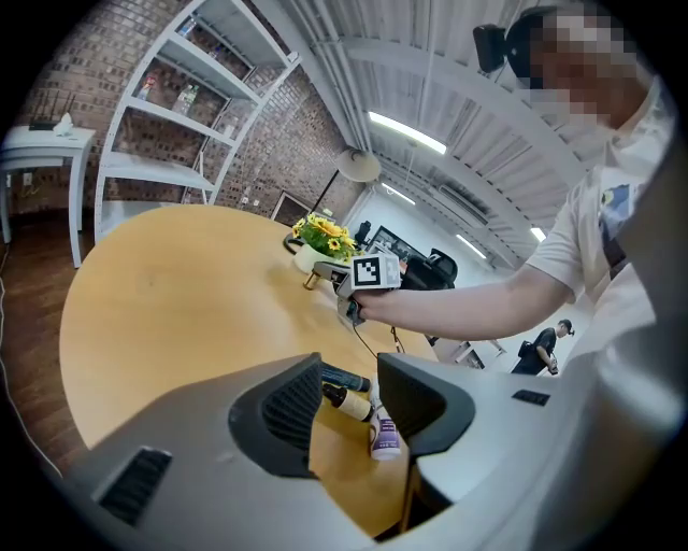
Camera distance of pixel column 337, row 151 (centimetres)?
About 318.8 centimetres.
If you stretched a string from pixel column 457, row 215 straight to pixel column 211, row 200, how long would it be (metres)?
Estimated: 5.264 metres.
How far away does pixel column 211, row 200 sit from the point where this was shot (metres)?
It's roughly 1.159 metres from the lens.
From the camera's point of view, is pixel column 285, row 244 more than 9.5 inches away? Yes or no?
Yes
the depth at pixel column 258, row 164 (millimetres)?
1907 millimetres from the camera.
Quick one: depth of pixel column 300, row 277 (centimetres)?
Its depth is about 46.2 centimetres.
